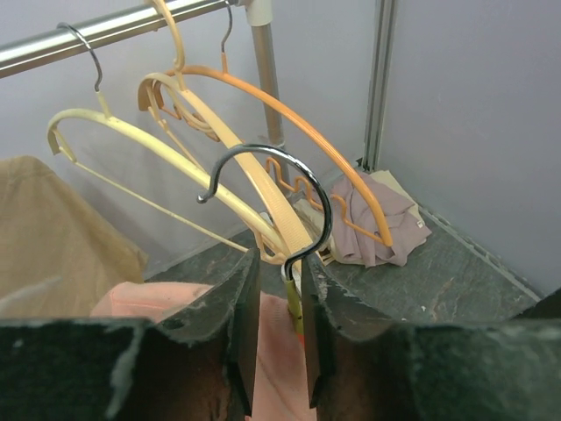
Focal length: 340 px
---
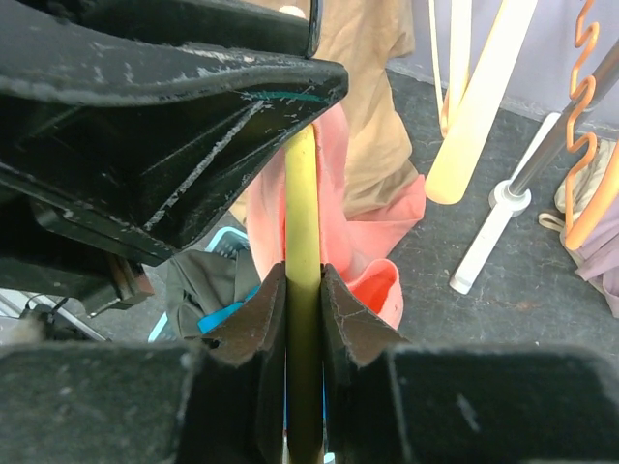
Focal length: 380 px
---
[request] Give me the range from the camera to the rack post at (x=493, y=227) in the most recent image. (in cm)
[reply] approx. 59.5 centimetres
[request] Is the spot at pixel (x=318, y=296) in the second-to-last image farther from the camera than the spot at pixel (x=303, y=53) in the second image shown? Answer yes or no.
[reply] no
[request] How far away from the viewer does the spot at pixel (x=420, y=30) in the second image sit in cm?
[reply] approx. 65.1 centimetres
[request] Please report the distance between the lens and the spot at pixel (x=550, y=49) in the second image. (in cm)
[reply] approx. 56.6 centimetres
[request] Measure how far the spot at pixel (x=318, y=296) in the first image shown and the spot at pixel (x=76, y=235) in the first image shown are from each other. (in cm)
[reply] approx. 49.1 centimetres
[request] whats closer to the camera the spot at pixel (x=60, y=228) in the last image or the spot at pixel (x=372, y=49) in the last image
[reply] the spot at pixel (x=60, y=228) in the last image
